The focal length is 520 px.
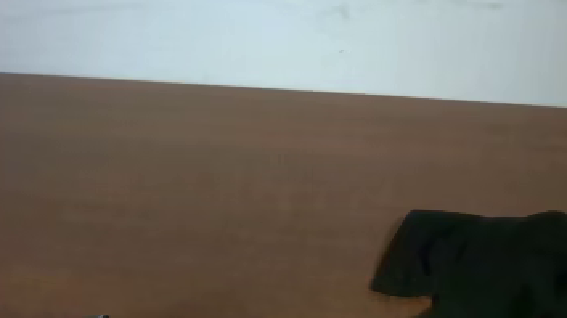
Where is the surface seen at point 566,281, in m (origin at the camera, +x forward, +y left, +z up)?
(0.291, -0.169, -0.074)

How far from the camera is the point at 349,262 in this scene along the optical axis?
0.366 m

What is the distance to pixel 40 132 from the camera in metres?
0.570

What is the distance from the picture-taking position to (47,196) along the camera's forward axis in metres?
0.464

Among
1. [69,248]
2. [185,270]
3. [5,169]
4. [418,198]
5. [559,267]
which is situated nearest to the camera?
[559,267]

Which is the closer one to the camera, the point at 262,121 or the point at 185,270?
the point at 185,270

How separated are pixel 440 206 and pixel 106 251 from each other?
0.257 metres

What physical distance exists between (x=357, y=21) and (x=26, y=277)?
401 millimetres

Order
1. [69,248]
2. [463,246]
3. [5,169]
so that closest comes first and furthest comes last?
[463,246]
[69,248]
[5,169]

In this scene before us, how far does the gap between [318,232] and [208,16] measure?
33.2 centimetres

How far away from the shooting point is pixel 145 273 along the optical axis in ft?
1.222

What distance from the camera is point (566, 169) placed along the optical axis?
1.497 feet

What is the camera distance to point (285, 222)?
411 millimetres

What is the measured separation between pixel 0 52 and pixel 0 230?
0.365m

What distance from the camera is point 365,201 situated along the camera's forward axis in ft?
1.412

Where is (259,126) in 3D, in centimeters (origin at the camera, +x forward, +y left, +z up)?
(55.9, 2.2, 3.5)

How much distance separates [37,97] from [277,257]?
41.5 centimetres

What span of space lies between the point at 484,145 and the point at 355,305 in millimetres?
256

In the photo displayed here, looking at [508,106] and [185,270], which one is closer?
[185,270]

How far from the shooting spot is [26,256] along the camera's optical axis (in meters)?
0.398

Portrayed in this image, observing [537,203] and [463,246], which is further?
[537,203]

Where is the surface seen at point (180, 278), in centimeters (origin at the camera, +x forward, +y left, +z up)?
(36.5, 6.7, -8.0)

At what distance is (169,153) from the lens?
51.6cm
